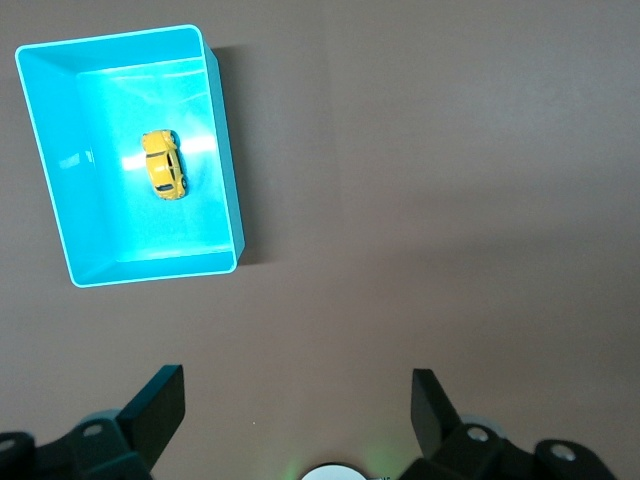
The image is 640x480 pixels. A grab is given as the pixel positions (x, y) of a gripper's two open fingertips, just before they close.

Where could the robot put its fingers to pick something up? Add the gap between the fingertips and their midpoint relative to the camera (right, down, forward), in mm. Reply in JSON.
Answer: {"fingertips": [[144, 176], [188, 154]], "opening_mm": 80, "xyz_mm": [-245, -123, 603]}

